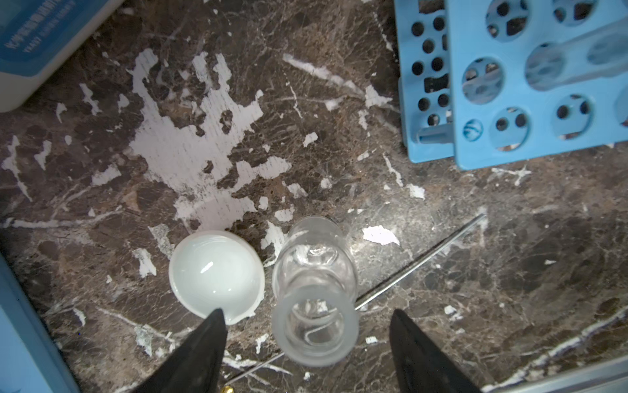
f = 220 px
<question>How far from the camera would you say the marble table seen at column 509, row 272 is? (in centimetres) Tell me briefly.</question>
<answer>16.1 cm.</answer>
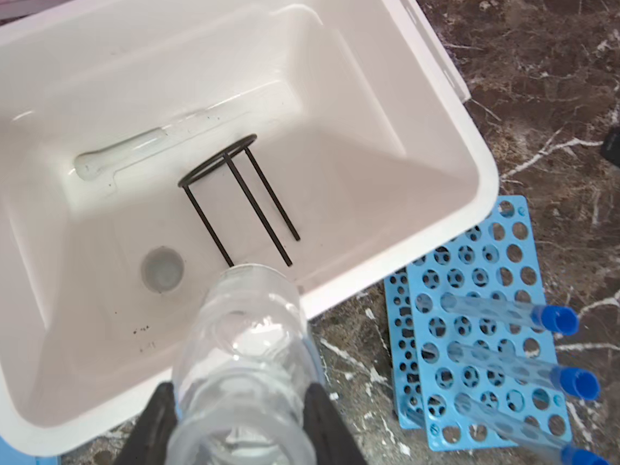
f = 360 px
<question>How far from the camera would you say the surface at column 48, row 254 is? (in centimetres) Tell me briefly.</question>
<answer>24.8 cm.</answer>
